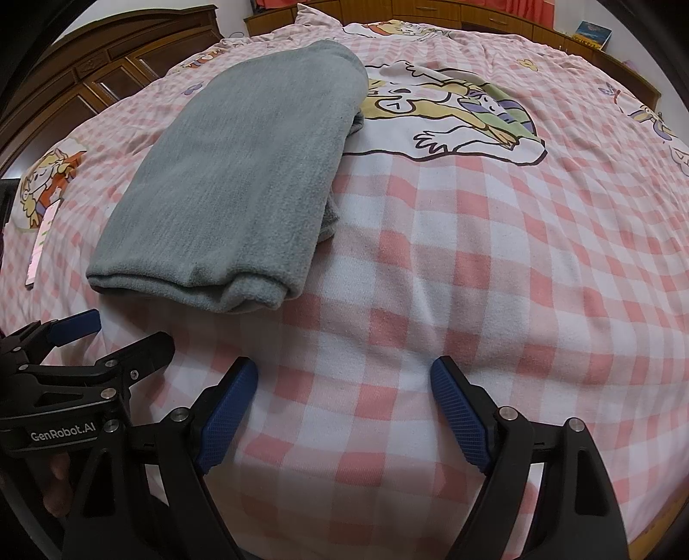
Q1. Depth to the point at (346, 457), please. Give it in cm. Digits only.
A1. 9

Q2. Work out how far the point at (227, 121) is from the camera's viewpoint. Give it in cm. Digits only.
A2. 12

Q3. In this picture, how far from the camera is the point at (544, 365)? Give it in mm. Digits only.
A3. 87

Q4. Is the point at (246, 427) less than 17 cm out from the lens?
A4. Yes

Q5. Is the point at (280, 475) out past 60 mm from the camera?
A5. Yes

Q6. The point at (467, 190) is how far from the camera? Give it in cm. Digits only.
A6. 11

